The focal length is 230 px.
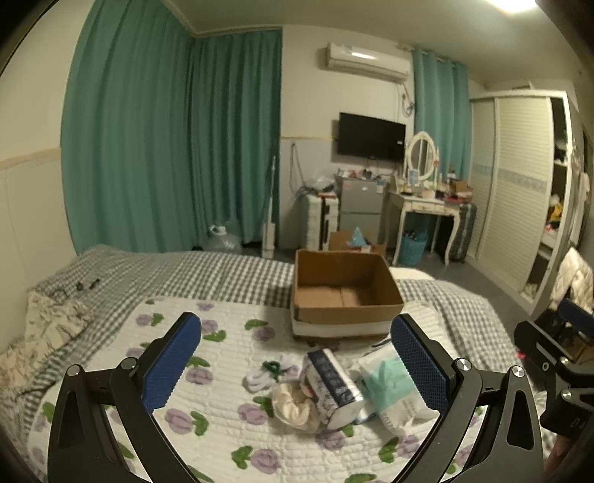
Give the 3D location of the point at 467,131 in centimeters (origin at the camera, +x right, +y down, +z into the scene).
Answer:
(205.7, -140.7, 187.3)

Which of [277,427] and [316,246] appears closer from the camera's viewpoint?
[277,427]

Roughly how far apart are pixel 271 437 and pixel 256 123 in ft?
7.644

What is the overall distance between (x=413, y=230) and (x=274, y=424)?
2.379 meters

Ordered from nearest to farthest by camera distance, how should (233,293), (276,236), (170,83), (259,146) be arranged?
(233,293)
(170,83)
(259,146)
(276,236)

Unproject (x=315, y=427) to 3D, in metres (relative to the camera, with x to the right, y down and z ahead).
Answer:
(0.031, 0.268, 0.270)

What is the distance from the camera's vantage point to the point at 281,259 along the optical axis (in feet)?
7.351

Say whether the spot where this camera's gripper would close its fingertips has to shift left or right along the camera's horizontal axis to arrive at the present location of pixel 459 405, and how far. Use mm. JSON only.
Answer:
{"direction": "right", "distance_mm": 51}

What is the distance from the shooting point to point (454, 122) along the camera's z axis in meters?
1.860

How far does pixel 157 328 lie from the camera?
0.414 metres

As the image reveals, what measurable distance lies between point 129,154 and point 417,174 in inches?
99.49

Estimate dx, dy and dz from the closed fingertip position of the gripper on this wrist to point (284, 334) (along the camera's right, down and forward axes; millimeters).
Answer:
(-22, 144, 331)

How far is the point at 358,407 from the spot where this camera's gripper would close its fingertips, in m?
0.242

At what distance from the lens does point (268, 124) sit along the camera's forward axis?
2018mm

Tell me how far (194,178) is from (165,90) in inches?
37.99

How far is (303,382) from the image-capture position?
0.316 metres

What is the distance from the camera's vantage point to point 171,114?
4.887 feet

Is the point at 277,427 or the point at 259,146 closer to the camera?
the point at 277,427

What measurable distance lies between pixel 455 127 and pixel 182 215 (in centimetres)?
310.1

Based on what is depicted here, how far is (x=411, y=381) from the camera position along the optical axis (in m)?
0.275

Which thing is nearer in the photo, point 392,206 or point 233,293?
point 233,293

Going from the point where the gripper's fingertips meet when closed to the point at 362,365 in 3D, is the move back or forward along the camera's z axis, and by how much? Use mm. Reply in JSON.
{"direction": "forward", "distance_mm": 205}

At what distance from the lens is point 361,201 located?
1923mm

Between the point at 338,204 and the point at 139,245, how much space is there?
5.196 ft

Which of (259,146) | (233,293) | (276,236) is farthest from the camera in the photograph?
(276,236)

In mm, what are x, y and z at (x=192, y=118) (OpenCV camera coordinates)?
(-1001, -1286, 1813)

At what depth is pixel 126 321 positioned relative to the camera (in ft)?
1.346
